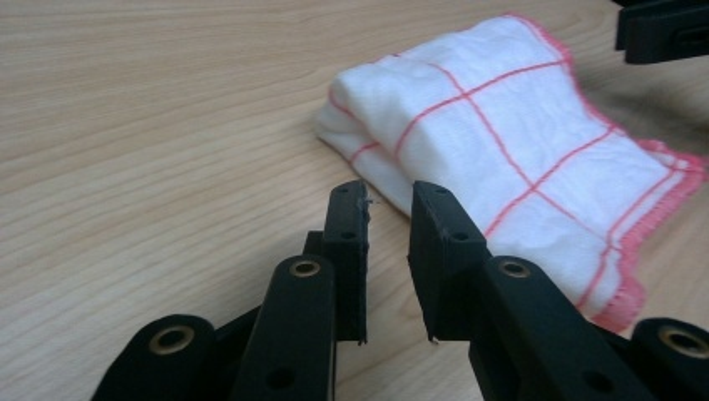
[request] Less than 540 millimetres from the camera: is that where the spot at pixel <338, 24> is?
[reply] yes
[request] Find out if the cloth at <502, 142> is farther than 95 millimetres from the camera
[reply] yes
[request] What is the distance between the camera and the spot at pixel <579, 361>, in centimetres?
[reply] 5 centimetres
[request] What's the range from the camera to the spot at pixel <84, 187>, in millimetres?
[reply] 126 millimetres
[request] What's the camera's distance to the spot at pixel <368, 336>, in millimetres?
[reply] 113 millimetres
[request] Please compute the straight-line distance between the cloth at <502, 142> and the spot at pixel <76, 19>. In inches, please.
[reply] 9 inches
